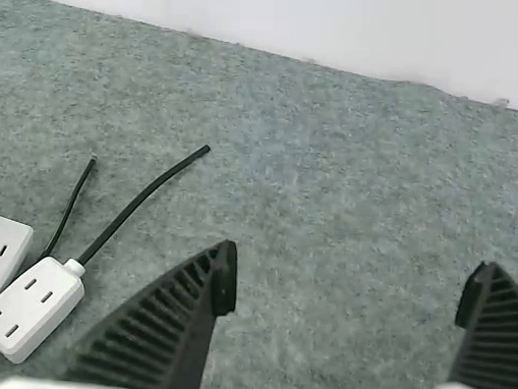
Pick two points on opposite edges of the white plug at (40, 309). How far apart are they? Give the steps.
True size ≈ 3.3 cm
Endpoints: (13, 282), (57, 326)
Size in pixels = √((57 − 13)² + (326 − 282)²) = 62 px
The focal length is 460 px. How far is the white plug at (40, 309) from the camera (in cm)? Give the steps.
Depth = focal length × true size / size in pixels = 460 × 3.3 / 62 = 24.5 cm
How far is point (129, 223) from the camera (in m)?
0.309
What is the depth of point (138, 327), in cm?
9.1
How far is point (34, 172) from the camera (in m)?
0.326
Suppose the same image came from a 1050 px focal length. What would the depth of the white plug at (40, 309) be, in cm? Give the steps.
Depth = focal length × true size / size in pixels = 1050 × 3.3 / 62 = 55.9 cm
